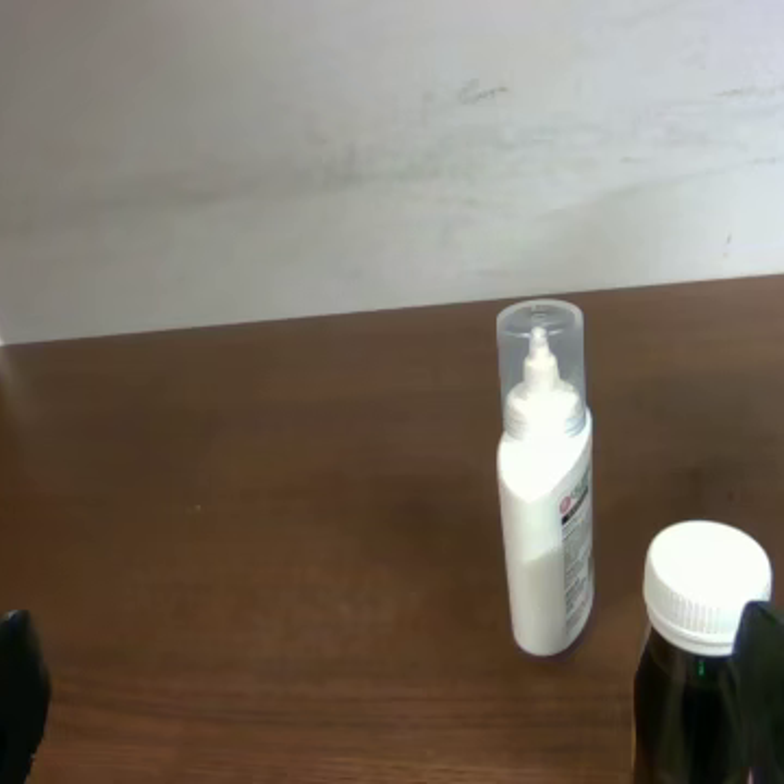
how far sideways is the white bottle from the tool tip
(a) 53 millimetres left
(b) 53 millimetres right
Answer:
(b) 53 millimetres right
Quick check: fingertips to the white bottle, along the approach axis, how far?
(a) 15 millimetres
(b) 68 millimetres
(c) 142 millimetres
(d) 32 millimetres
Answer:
(c) 142 millimetres
